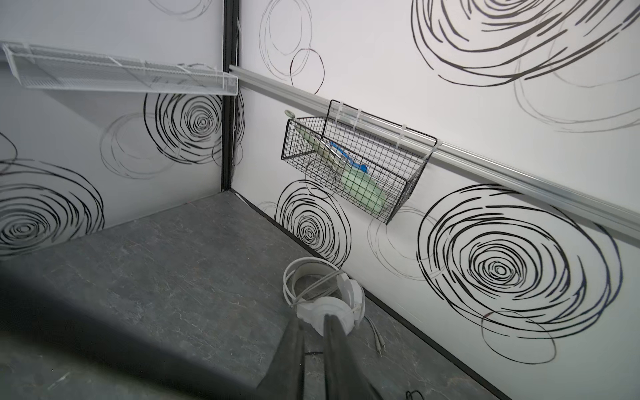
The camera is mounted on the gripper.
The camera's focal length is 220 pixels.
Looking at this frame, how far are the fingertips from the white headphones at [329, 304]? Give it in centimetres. 41.4
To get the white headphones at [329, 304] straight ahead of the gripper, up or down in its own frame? down
